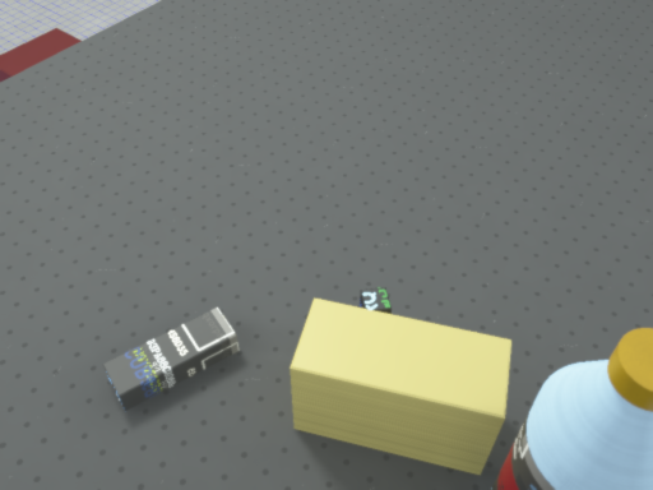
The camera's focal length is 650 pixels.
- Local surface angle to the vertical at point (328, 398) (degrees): 0
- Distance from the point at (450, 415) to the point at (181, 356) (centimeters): 18.2
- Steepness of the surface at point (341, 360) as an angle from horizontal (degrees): 0
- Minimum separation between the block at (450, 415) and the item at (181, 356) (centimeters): 5.4
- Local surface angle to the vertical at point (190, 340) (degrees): 90
